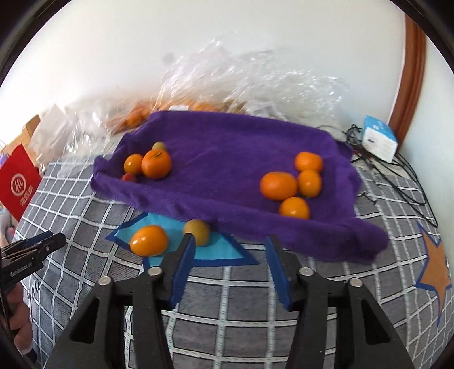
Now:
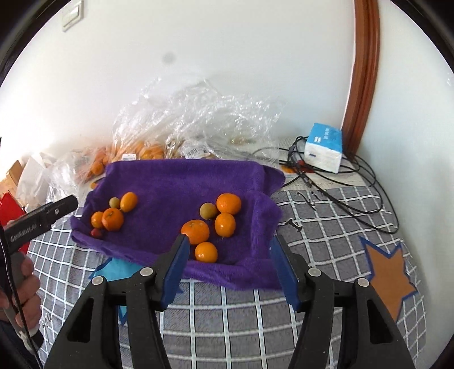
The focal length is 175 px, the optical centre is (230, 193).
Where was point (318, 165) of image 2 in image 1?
[375, 152]
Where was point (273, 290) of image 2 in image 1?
[360, 262]
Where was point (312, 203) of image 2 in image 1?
[377, 183]
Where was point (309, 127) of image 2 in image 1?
[361, 119]
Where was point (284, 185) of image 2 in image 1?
[351, 162]
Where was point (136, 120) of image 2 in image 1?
[192, 73]
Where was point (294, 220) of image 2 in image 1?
[368, 194]
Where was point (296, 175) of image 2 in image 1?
[358, 156]
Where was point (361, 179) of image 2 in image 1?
[407, 174]
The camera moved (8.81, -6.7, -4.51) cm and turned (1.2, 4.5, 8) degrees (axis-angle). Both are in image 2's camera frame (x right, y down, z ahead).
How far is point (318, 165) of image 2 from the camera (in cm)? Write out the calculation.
In image 1: (375, 152)
Lens distortion: too large to triangulate
Depth by eye ≈ 36.2 cm
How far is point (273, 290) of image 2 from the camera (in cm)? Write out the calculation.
In image 1: (360, 262)
Lens distortion: too large to triangulate
Depth by eye ≈ 20.0 cm
